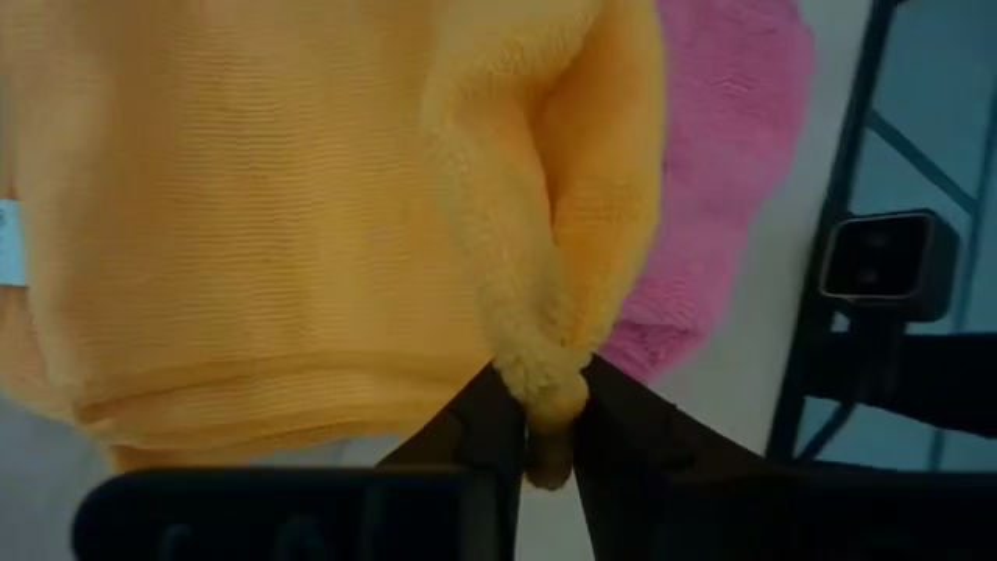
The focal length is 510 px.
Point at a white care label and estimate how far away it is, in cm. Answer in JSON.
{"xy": [11, 250], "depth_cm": 12.8}
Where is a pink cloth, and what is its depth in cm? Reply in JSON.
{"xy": [739, 41], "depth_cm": 18.8}
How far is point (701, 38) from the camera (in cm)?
18.2
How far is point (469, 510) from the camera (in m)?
0.04
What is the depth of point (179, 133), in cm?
12.9
